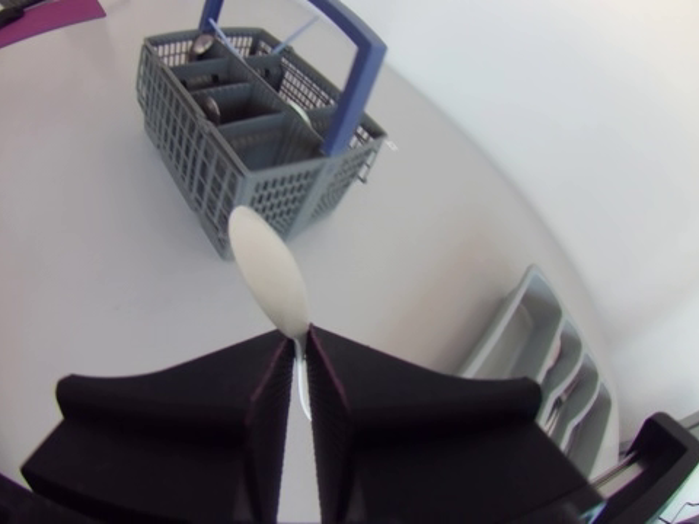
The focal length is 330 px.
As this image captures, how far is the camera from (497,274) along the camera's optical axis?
0.45 m

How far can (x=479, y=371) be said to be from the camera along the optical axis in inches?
13.67

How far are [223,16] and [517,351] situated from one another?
2.746ft

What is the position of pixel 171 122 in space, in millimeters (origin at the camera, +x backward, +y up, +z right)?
(-237, 120, -151)

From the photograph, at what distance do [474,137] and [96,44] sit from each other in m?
0.78

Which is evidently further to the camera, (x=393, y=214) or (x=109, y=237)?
(x=393, y=214)

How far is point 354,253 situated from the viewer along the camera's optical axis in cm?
35.3

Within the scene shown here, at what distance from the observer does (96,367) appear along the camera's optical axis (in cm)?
18.9

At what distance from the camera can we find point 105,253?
23.1 centimetres

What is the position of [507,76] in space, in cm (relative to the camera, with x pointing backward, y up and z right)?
(-54.5, 36.7, 33.7)

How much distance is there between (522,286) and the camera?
370mm

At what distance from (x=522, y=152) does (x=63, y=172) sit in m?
0.77

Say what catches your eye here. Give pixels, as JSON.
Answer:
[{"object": "white spoon", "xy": [267, 270]}]

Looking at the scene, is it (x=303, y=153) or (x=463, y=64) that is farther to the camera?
(x=463, y=64)

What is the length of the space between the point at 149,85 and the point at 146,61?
2.6cm

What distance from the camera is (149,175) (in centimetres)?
28.8

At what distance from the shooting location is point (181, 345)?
230mm

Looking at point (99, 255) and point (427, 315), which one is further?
point (427, 315)
